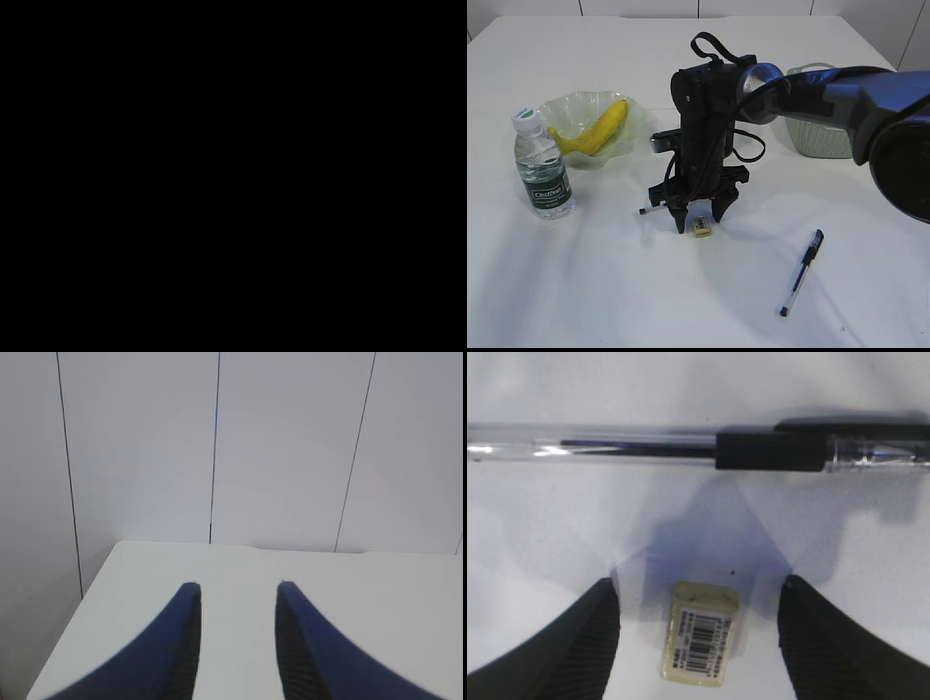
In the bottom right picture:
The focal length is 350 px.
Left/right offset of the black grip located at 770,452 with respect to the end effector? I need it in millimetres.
right by 20 mm

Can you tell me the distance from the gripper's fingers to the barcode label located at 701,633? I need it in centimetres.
about 1.5 cm

